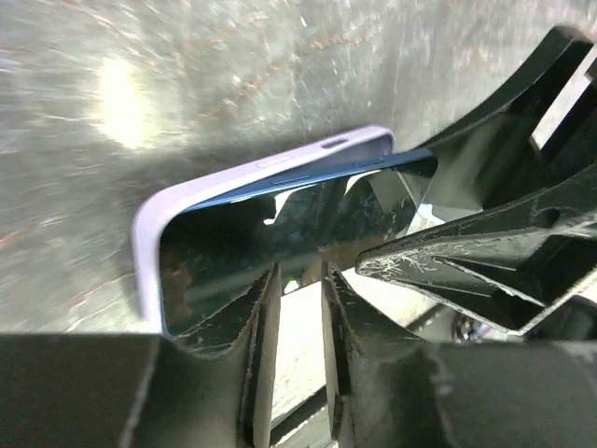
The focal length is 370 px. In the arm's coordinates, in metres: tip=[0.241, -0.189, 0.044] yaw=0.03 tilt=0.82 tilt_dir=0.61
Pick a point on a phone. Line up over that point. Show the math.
Phone: at (301, 217)
Going straight down, the gripper lands at: (274, 255)
Offset right in the picture ≈ 0.013 m
Offset up in the picture ≈ 0.015 m
Picture right, in the arm's axes = (cos(yaw), sin(yaw)) = (cos(0.03), sin(0.03)) = (1.000, 0.030)
Picture up, in the arm's axes = (-sin(yaw), cos(yaw)) = (-0.030, 1.000)
Move = offset right × picture right + offset up × picture up = 0.013 × (1.000, 0.030) + 0.015 × (-0.030, 1.000) = (0.013, 0.015) m
New position = tip + move = (0.241, -0.189) + (0.013, 0.015) = (0.254, -0.174) m
Length of the move = √(0.013² + 0.015²) = 0.01985 m
Lined up before moving (within 0.02 m)? 0.01985 < 0.02, so yes
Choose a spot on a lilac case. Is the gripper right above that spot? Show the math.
Lilac case: at (169, 203)
Going straight down, the gripper lands at: (274, 255)
Offset right in the picture ≈ -0.041 m
Offset up in the picture ≈ 0.036 m
Picture right, in the arm's axes = (cos(yaw), sin(yaw)) = (cos(0.03), sin(0.03)) = (1.000, 0.030)
Picture up, in the arm's axes = (-sin(yaw), cos(yaw)) = (-0.030, 1.000)
Move = offset right × picture right + offset up × picture up = -0.041 × (1.000, 0.030) + 0.036 × (-0.030, 1.000) = (-0.042, 0.035) m
New position = tip + move = (0.241, -0.189) + (-0.042, 0.035) = (0.199, -0.154) m
Length of the move = √((-0.042)² + 0.035²) = 0.055 m
Lined up (within 0.02 m)? 0.055 ≥ 0.02, so no
